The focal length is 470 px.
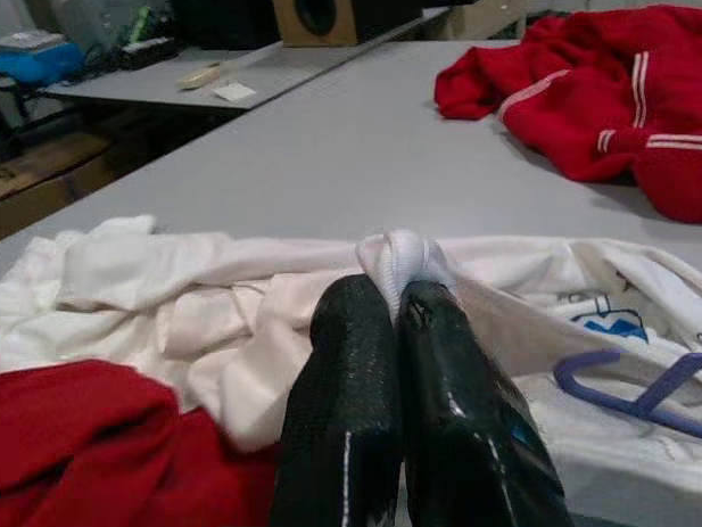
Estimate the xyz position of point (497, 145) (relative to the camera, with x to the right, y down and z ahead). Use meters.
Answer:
(0.147, -0.118, 0.460)

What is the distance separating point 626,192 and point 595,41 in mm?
247

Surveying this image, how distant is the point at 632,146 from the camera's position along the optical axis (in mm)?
351

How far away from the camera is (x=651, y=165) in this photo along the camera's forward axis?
319 millimetres

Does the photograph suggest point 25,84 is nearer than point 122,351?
No

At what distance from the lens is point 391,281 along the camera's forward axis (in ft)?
0.273

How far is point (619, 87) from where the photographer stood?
41.5 cm

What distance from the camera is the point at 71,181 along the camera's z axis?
1.062 meters

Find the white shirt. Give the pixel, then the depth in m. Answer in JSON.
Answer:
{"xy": [397, 263], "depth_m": 0.086}

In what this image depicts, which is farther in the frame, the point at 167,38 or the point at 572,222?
the point at 167,38

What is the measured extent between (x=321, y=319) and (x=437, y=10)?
119.3cm

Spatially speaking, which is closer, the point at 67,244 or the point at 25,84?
the point at 67,244

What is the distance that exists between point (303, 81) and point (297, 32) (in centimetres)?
27.5

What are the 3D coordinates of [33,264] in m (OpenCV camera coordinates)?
(-0.245, 0.001, 0.350)

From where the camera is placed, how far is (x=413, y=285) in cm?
8.5

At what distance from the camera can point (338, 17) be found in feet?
2.953

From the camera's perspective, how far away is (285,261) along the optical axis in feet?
0.871

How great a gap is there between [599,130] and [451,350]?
40.7cm
